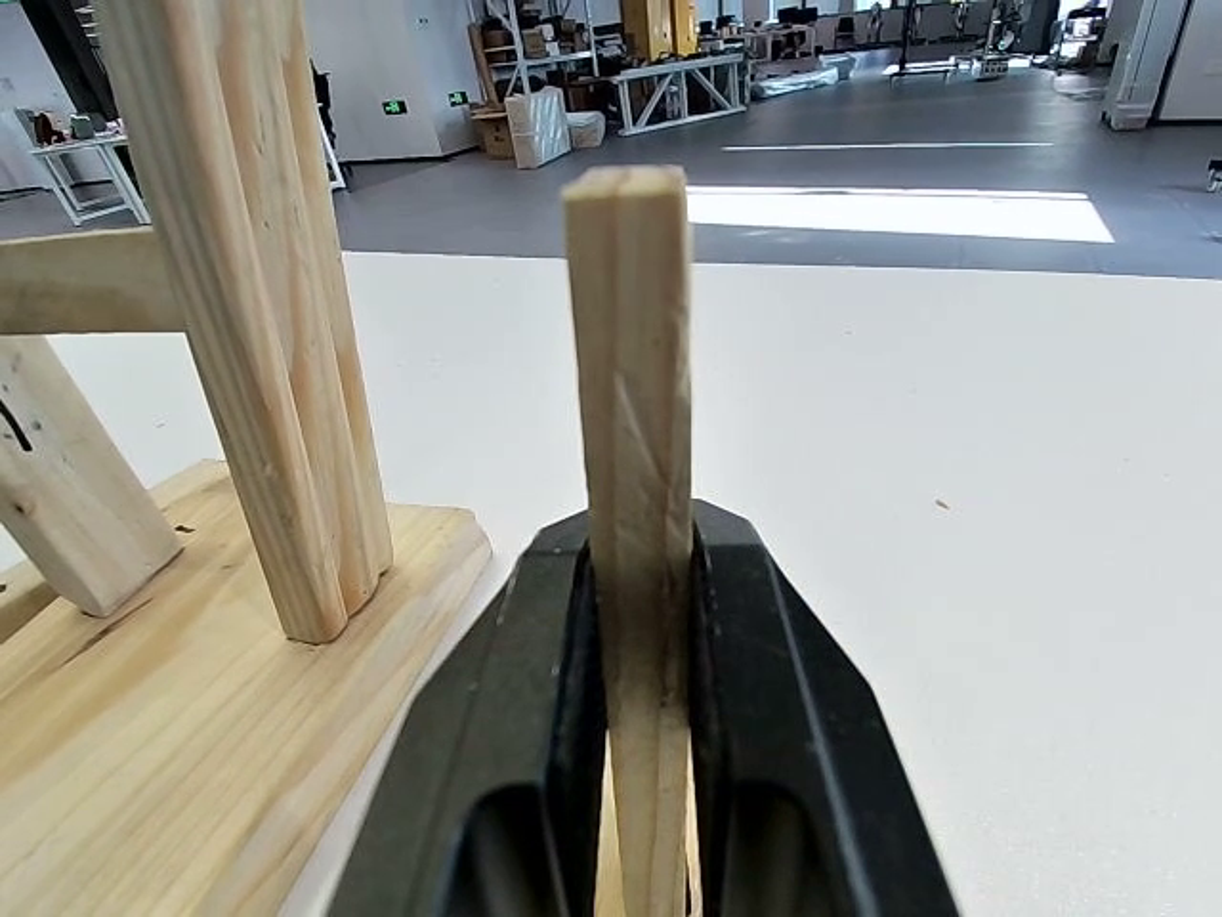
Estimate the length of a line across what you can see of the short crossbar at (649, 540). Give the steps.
Real size ≈ 1.2 cm
Edges: (591, 545), (692, 538)
Size in the image = √((692 − 591)² + (545 − 538)²) = 101 px
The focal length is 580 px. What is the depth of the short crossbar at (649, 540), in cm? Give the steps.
Distance from the camera = focal length × real size ÷ size in the image = 580 × 1.2 ÷ 101 = 6.9 cm
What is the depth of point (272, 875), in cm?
14.0
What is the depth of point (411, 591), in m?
0.192
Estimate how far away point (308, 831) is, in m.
0.150
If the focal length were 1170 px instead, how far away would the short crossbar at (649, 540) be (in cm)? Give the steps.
Distance from the camera = focal length × real size ÷ size in the image = 1170 × 1.2 ÷ 101 = 13.9 cm
